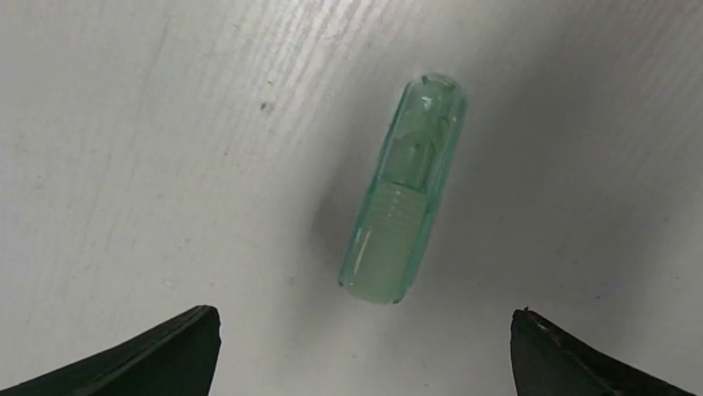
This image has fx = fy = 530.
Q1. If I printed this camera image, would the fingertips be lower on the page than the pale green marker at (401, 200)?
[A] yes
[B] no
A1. [A] yes

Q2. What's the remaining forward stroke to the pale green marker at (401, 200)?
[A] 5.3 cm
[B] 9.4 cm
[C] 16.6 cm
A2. [A] 5.3 cm

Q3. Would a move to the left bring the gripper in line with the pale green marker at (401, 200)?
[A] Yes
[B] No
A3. [B] No

